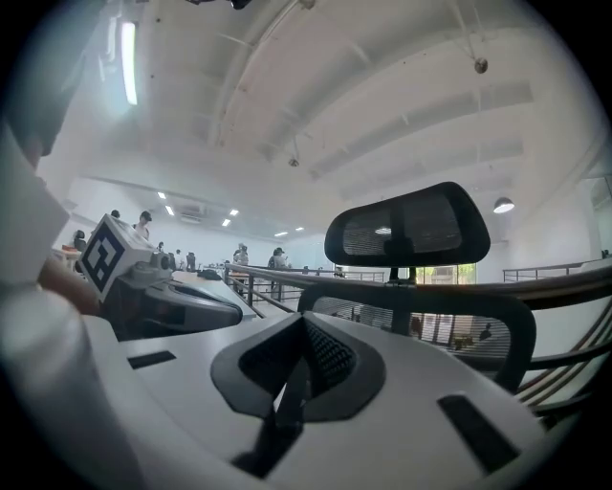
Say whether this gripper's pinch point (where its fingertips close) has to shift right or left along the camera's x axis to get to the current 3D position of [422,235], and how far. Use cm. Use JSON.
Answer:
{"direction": "right", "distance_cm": 25.3}

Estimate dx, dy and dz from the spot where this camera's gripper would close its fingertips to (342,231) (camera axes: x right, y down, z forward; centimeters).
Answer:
(10.8, -8.5, 28.0)

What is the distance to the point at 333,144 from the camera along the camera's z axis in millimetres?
2967

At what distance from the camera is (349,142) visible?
2.829m

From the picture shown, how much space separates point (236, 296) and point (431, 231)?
56.27 inches

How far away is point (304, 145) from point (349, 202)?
289.3cm

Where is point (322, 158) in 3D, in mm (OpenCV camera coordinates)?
(439, -2199, 3442)

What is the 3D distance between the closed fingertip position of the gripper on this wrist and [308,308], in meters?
0.349

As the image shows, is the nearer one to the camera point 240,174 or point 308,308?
point 308,308

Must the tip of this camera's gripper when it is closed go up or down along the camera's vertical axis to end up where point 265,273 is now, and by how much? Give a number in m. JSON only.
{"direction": "down", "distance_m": 0.202}

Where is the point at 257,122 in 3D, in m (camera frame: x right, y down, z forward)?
(-0.930, -2.334, 2.238)

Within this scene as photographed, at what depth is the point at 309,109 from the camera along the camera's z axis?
2027 mm

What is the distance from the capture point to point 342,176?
13.142ft

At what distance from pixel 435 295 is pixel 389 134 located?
355.9 cm

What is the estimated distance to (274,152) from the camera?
309.4 cm

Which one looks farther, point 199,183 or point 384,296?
point 199,183

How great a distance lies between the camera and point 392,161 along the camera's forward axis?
9.969ft

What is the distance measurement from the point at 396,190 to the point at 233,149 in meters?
4.661

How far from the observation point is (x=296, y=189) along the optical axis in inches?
162.31

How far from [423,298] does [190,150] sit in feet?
12.756

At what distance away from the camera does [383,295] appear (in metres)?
0.296

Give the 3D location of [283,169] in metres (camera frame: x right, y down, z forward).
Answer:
(-0.615, -2.010, 3.713)

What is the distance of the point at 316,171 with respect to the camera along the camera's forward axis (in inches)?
153.40

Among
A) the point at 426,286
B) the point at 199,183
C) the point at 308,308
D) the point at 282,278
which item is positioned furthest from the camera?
the point at 199,183

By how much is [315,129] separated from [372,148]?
1358 mm

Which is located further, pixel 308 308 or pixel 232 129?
pixel 232 129

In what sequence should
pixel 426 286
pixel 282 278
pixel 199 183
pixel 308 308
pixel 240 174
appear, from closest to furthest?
1. pixel 426 286
2. pixel 308 308
3. pixel 282 278
4. pixel 199 183
5. pixel 240 174
